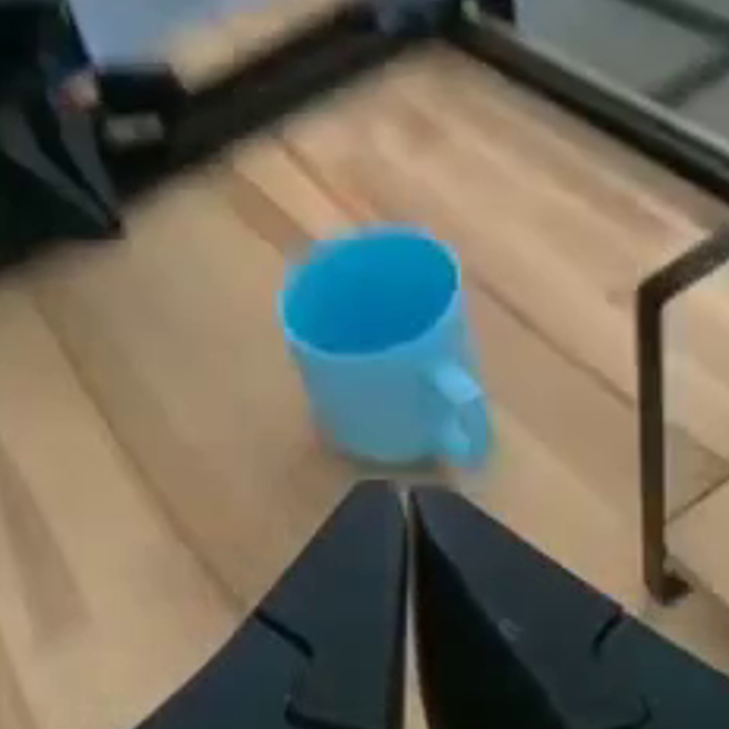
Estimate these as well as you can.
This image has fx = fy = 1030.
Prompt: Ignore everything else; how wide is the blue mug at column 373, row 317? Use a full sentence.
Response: A grasp on the blue mug at column 373, row 317 requires a jaw opening of about 7.6 centimeters.

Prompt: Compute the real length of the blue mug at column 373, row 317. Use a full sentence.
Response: Lengthwise, the blue mug at column 373, row 317 comes in at around 11.4 centimeters.

